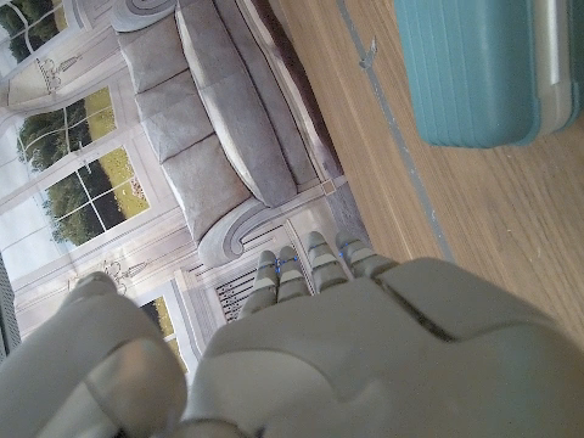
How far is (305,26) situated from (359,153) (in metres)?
0.255

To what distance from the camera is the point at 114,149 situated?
1.973 ft

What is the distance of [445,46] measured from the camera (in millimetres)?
158

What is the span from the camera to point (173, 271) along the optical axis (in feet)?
1.955

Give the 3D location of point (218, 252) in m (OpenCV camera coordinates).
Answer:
(-0.171, 0.071, 0.600)

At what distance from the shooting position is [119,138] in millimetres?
603

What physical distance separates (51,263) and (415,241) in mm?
799

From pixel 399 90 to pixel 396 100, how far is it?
1.4cm

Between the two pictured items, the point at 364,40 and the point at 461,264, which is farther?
the point at 364,40

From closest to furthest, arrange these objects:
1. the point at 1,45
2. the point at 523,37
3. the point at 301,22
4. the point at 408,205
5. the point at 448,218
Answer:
the point at 523,37 < the point at 448,218 < the point at 408,205 < the point at 301,22 < the point at 1,45

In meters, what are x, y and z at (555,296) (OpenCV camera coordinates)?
(0.175, 0.049, 0.215)

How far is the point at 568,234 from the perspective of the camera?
0.191 metres

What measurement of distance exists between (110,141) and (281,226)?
459mm

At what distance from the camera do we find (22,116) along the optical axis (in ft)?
2.043

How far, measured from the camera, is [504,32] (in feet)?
0.445

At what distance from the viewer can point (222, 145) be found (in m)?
0.619

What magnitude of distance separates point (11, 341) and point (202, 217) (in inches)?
51.55

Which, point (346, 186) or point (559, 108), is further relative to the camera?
point (346, 186)

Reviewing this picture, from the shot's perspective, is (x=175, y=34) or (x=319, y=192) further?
(x=175, y=34)

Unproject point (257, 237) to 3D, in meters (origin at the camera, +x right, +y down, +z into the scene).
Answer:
(-0.081, 0.040, 0.604)

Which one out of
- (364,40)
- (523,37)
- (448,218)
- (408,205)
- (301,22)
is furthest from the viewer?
(301,22)

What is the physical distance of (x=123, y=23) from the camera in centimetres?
68.4

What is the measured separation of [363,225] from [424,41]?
463mm
